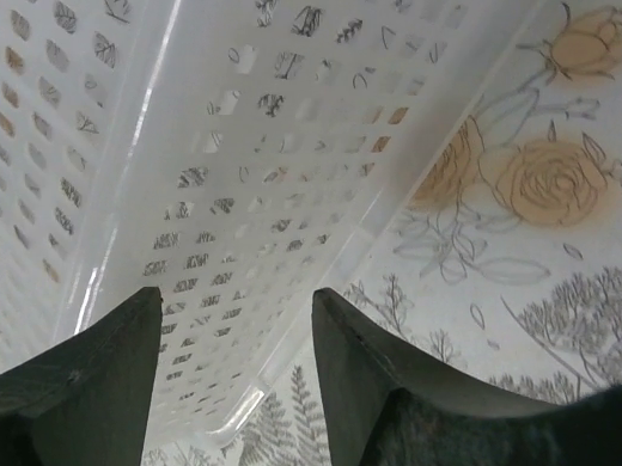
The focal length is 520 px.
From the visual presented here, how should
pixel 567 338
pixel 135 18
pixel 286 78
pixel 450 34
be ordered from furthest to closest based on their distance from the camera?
1. pixel 567 338
2. pixel 450 34
3. pixel 286 78
4. pixel 135 18

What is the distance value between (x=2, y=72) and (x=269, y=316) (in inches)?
5.07

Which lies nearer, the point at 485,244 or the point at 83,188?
the point at 83,188

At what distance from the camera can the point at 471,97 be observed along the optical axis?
0.17m

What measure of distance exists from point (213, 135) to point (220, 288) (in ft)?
0.21

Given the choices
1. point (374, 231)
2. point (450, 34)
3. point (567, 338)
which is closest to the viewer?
point (450, 34)

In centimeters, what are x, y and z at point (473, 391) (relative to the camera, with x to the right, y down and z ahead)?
(2.3, 2.3, 7.9)

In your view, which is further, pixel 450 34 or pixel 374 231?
pixel 374 231

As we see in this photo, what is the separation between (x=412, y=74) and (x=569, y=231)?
0.221ft

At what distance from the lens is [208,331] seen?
0.18 meters

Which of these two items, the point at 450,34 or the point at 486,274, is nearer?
the point at 450,34

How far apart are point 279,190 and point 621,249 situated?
10.1 cm

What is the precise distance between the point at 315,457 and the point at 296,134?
169mm

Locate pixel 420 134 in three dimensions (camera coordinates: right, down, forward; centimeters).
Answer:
(3.6, -3.3, 18.0)

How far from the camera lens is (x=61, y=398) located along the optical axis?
0.220ft

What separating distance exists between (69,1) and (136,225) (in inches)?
2.13

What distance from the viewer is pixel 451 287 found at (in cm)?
19.0

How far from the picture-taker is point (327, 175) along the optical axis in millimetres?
164

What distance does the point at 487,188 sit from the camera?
0.17 m

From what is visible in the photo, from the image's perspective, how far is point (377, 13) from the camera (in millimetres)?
128

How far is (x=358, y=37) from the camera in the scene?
12.9 cm

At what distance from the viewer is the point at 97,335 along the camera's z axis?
100mm

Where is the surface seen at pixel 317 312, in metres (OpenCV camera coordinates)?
(0.001, 0.021, 0.141)
